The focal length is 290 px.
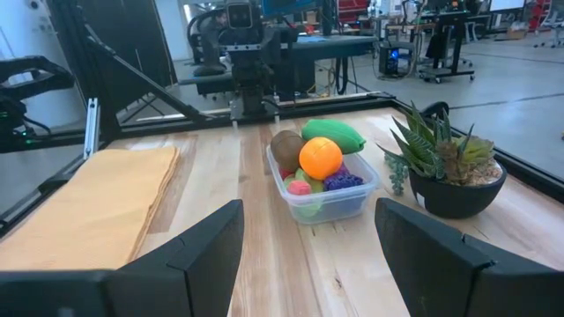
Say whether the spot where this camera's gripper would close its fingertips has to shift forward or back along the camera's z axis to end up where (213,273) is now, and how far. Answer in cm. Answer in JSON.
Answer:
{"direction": "back", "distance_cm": 3.6}

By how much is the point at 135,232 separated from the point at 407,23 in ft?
18.860

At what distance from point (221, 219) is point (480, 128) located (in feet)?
11.297

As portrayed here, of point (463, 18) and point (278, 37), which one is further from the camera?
point (463, 18)

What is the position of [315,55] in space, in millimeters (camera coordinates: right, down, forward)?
(124, -413, 1122)

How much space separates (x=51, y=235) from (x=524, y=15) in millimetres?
7792

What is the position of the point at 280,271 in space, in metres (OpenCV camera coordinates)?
(-0.003, 0.114, 0.294)

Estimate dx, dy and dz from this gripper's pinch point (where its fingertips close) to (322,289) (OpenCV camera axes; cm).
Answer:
(2.6, 10.4, 16.2)

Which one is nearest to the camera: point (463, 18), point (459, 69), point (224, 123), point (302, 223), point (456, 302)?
point (456, 302)

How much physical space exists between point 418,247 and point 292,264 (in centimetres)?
24.1

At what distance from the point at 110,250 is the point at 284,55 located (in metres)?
0.431

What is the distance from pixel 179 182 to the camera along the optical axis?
0.487 meters

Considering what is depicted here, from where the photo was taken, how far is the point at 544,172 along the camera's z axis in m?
0.391

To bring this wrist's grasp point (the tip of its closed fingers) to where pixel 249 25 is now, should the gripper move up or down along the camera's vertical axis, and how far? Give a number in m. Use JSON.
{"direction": "up", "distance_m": 0.272}

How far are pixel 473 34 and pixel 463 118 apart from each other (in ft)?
12.905

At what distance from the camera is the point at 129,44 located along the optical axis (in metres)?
4.138

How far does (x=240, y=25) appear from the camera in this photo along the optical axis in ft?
1.745

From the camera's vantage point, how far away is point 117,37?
3926 mm

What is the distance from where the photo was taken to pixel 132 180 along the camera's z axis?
1.569 ft

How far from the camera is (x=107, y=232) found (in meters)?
0.360

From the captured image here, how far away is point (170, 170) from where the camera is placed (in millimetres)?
513

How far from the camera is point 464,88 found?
4171mm

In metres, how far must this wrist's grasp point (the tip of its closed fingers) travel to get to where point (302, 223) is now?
0.253

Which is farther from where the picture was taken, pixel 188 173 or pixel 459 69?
pixel 459 69

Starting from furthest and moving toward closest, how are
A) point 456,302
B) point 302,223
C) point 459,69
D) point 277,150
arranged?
1. point 459,69
2. point 277,150
3. point 302,223
4. point 456,302

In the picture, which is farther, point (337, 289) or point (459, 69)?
point (459, 69)

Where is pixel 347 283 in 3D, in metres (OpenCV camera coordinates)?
(0.062, 0.118, 0.275)
